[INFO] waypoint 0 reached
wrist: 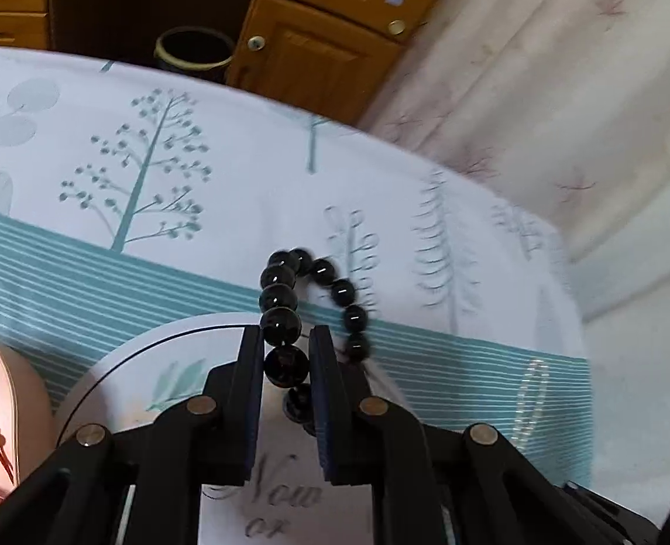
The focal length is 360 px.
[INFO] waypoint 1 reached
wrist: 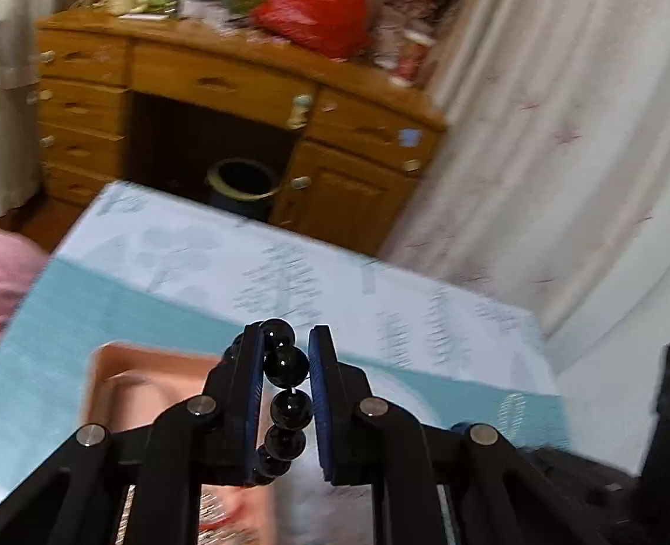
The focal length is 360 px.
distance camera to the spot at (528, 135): 56.0 centimetres
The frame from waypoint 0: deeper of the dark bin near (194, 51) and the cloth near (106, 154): the dark bin
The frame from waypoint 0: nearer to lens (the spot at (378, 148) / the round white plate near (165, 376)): the round white plate near (165, 376)
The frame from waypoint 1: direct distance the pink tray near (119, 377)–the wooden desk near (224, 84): 75.7 centimetres
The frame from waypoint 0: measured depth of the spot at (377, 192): 24.5 centimetres
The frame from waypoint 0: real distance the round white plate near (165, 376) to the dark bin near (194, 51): 103.4 centimetres
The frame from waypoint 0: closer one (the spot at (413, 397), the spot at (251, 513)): the spot at (251, 513)
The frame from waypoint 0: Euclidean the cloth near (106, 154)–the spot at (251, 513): 20.2 centimetres
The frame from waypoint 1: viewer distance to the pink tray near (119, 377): 22.9 centimetres
